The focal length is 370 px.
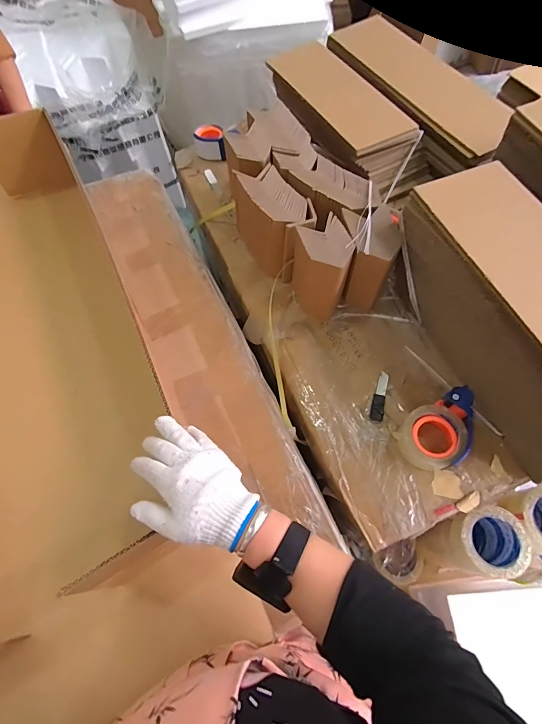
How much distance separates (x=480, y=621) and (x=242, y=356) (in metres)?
0.575

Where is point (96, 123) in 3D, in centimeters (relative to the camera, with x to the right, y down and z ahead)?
(-70.8, -96.3, 148.2)

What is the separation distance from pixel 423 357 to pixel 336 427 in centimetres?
23.2

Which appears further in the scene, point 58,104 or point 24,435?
point 58,104

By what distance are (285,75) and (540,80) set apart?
104.4cm

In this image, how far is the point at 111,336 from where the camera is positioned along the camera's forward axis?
0.759 m

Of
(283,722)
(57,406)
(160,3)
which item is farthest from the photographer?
(160,3)

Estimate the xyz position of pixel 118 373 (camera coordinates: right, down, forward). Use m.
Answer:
(-0.308, 0.023, 0.743)

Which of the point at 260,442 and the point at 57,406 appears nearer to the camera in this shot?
the point at 260,442

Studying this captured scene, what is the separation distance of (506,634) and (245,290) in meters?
0.765

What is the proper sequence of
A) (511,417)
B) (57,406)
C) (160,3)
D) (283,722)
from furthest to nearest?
(160,3) > (57,406) > (511,417) > (283,722)

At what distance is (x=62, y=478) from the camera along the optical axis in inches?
26.87

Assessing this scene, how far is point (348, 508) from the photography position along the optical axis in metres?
0.645

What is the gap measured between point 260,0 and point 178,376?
148.6 cm

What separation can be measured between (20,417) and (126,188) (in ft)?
2.051

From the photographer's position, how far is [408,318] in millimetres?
774

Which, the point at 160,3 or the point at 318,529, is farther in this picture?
the point at 160,3

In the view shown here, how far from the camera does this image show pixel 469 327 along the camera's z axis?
25.10 inches

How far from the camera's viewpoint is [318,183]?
0.739 meters

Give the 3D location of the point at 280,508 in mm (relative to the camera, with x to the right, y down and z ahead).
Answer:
(15, 234, 587)

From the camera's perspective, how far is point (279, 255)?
76.6cm

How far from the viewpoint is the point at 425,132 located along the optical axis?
34.53 inches

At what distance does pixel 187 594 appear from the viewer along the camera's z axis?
0.555m
